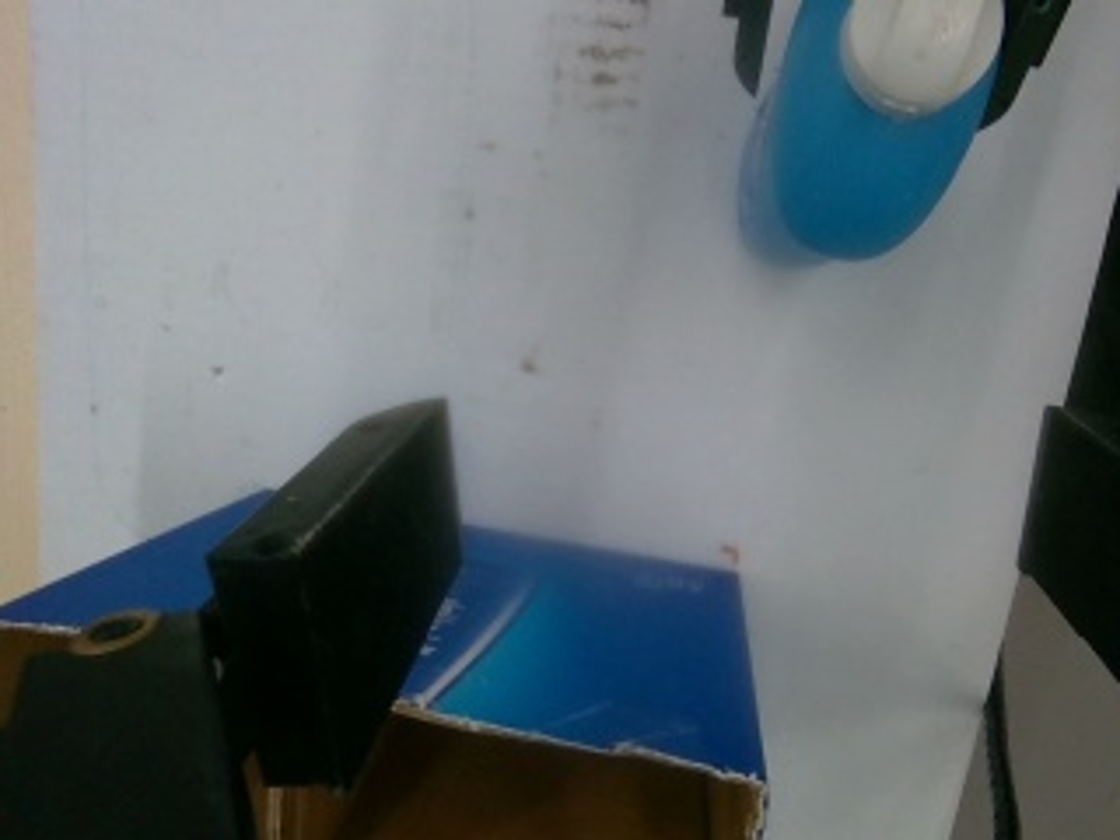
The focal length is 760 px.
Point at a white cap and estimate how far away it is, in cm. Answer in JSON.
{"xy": [918, 43], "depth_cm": 15.7}
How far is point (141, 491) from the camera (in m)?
0.388
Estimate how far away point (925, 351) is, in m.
0.361
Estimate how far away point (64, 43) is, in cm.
34.7
